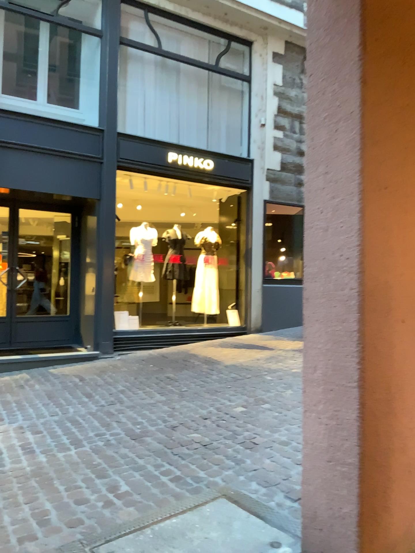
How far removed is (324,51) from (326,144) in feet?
1.26

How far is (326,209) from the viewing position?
6.09ft

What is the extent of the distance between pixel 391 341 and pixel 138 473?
177 centimetres

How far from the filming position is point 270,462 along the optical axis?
281 cm

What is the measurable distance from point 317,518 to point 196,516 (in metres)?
0.69

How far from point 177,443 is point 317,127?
7.57ft

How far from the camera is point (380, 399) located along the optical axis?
1.75 metres

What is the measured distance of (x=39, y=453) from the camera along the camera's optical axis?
3152mm

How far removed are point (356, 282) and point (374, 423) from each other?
536 mm

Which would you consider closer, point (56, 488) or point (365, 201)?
point (365, 201)

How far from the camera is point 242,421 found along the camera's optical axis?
3580 millimetres

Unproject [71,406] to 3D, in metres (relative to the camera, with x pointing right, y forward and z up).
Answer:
(-1.24, 4.26, -1.25)

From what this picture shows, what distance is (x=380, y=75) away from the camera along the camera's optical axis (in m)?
1.81

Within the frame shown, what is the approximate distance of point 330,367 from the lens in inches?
71.2

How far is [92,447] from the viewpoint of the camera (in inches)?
127

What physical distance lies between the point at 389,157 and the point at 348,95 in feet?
0.95

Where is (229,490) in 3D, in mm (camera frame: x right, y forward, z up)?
(121, 2496, -1186)

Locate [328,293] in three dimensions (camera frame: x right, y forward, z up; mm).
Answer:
(481, 1826, -92)

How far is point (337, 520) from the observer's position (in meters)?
1.77
